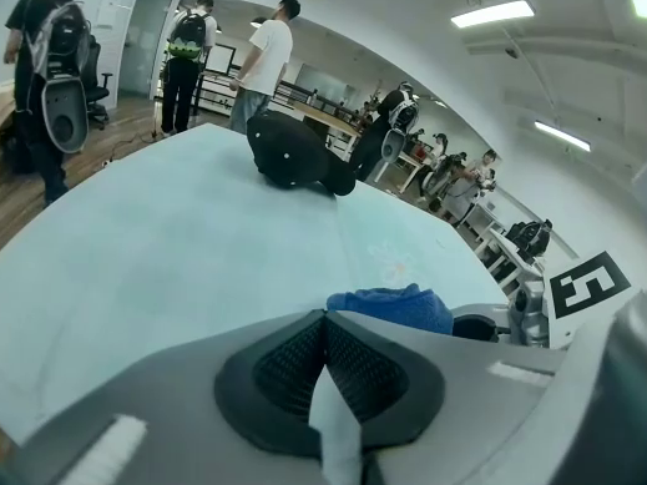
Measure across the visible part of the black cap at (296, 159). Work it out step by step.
True span: about 12.3 cm
Edge pixels: (275, 181), (319, 137)
Apparent span = sqrt((319 - 275)^2 + (181 - 137)^2) = 62 px
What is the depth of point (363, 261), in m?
0.33
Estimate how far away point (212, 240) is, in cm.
22.7
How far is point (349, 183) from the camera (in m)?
0.42
